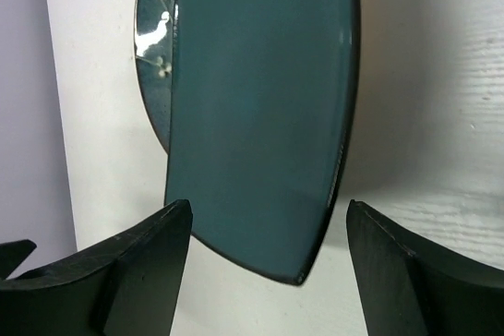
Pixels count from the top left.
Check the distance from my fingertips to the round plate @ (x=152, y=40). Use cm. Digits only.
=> 21.4
